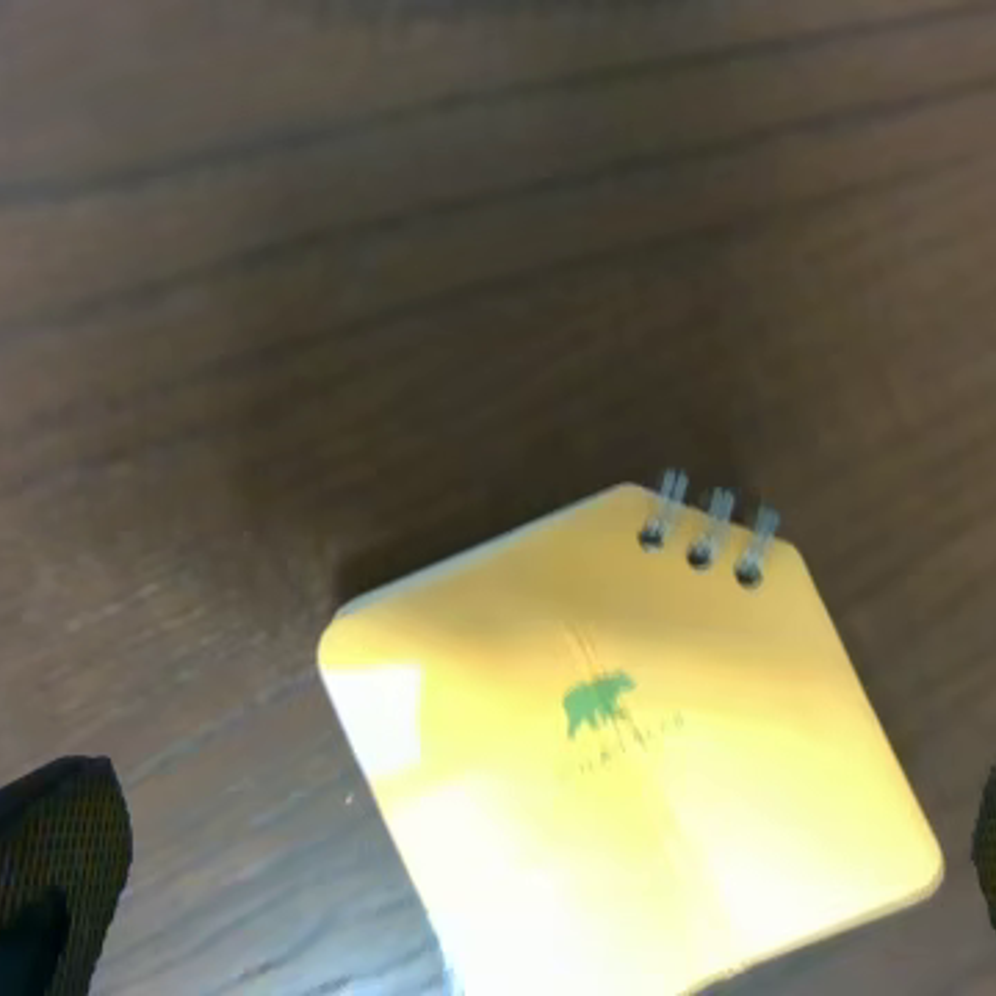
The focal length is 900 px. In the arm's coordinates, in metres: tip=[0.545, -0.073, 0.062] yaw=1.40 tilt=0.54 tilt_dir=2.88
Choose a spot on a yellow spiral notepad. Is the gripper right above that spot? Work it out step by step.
Yellow spiral notepad: pixel (637, 776)
Spot straight below the gripper: (529, 745)
Gap right in the image: about 0.017 m
Gap up in the image: about -0.005 m
Image right, in the arm's axes = (cos(yaw), sin(yaw)) = (cos(1.40), sin(1.40)) = (0.170, 0.985)
Image up, in the arm's axes = (-sin(yaw), cos(yaw)) = (-0.985, 0.170)
Move = gap right * image right + gap up * image up = 0.017 * (0.170, 0.985) + (-0.005) * (-0.985, 0.170) = (0.008, 0.016) m
New position = tip + move = (0.545, -0.073) + (0.008, 0.016) = (0.553, -0.057) m
Length of the move = sqrt(0.008^2 + 0.016^2) = 0.018 m
Lined up (within 0.02 m)? 0.018 < 0.02, so yes
